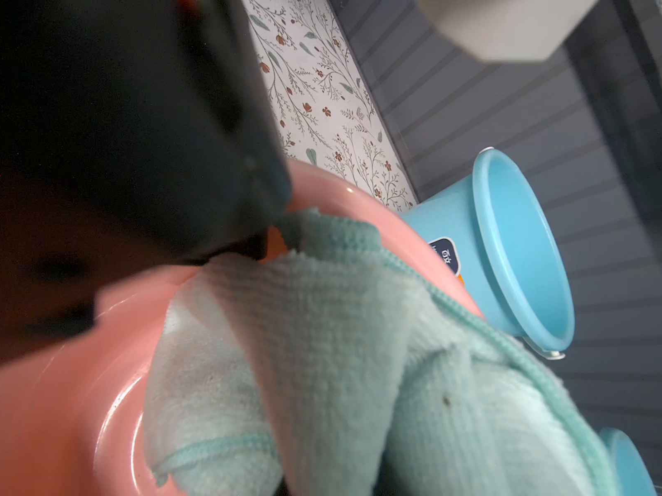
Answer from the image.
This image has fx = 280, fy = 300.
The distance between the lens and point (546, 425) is 7cm.
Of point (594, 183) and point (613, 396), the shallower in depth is point (594, 183).
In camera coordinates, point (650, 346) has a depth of 41cm.
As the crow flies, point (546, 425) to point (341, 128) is 44cm.
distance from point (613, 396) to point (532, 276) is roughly 30cm
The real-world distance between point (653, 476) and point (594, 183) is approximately 47cm.
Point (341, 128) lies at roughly 44cm from the camera.
